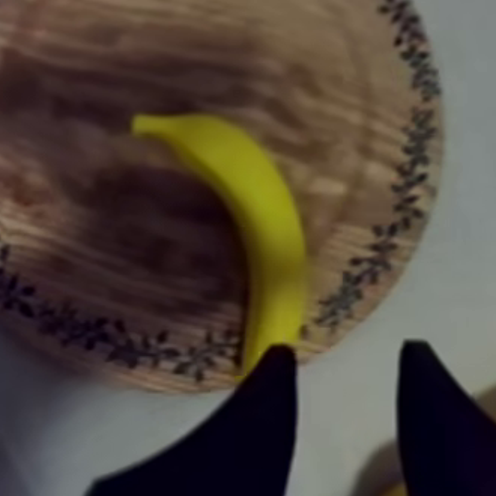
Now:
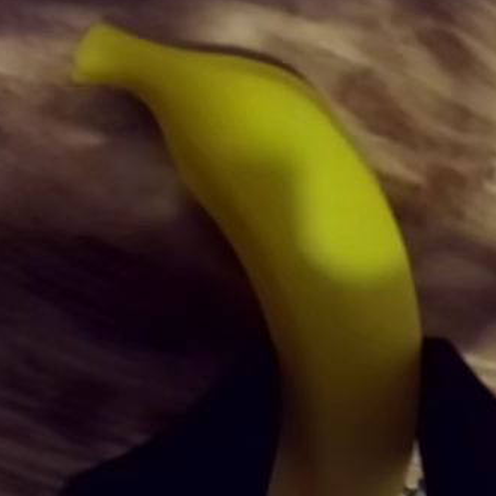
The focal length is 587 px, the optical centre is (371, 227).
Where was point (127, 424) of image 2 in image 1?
[179, 263]
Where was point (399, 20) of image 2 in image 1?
[288, 76]
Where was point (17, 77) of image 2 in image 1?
[133, 102]
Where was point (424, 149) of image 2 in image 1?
[305, 130]
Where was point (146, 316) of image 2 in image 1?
[190, 206]
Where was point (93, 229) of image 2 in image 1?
[167, 166]
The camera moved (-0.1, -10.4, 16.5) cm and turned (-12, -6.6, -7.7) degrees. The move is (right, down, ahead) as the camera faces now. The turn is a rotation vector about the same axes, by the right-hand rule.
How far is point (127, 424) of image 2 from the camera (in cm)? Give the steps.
Match in image 1: (179, 263)
Lens distortion: too large to triangulate
Depth by eye ≈ 13.2 cm
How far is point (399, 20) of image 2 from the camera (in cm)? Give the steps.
Match in image 1: (288, 76)
Lens distortion: too large to triangulate
Depth by eye ≈ 13.2 cm
